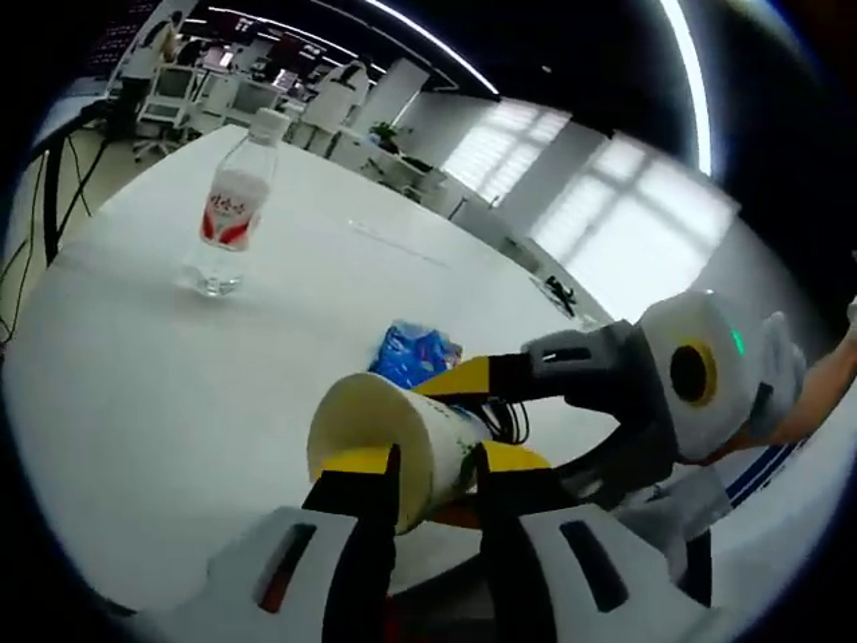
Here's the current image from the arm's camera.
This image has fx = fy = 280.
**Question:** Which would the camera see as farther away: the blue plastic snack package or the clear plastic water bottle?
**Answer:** The blue plastic snack package.

